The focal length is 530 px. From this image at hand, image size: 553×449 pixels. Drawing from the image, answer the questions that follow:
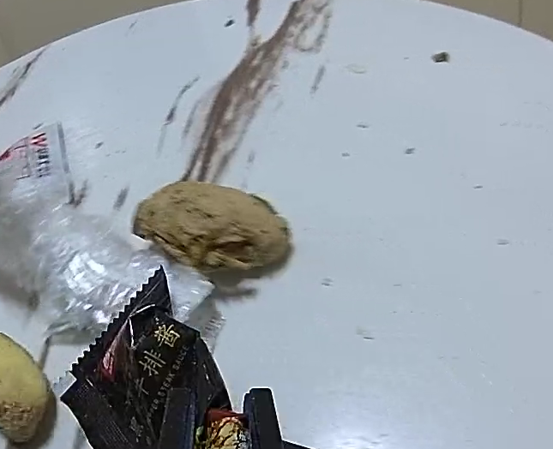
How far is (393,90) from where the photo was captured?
222 millimetres

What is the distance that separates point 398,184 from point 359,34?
0.362ft

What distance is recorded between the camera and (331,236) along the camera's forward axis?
17.4 centimetres

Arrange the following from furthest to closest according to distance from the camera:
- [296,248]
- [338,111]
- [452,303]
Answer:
[338,111] > [296,248] > [452,303]

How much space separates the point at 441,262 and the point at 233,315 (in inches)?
2.64

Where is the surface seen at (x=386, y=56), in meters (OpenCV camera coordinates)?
(0.053, -0.080, 0.241)

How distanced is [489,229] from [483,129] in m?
0.052

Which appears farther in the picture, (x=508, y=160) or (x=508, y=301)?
(x=508, y=160)

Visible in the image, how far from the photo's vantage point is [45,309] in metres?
0.174

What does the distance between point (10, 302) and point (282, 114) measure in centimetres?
13.4

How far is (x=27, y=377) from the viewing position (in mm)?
142

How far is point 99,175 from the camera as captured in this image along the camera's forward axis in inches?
8.64

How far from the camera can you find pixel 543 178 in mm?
175

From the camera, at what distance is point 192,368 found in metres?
0.126

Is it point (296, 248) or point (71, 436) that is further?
point (296, 248)

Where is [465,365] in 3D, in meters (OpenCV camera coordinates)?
(0.053, 0.038, 0.137)

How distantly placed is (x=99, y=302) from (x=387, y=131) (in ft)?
0.410

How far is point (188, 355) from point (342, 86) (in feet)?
0.486

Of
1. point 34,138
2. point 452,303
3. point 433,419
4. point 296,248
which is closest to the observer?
point 433,419

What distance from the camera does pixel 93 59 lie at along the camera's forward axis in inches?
11.77

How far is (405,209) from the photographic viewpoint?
0.177 metres

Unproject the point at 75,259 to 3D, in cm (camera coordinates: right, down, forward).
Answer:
(-6.8, 1.1, 16.9)

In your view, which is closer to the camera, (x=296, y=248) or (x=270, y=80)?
(x=296, y=248)
